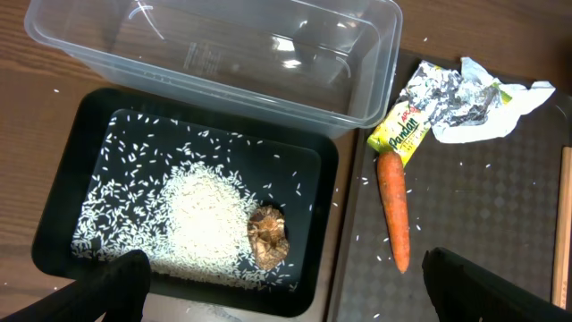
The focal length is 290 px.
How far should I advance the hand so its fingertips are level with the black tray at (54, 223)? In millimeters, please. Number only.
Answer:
154
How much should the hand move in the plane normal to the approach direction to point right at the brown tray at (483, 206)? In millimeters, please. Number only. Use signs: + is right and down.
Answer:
+240, +132
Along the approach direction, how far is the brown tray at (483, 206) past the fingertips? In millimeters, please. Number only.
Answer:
223
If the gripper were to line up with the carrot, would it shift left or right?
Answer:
right
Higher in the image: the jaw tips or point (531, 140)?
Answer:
point (531, 140)
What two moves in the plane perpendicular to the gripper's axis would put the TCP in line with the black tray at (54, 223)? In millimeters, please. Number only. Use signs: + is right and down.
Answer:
-229, +106
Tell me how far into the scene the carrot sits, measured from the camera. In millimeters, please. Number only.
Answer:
320
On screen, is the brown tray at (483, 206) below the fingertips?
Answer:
no
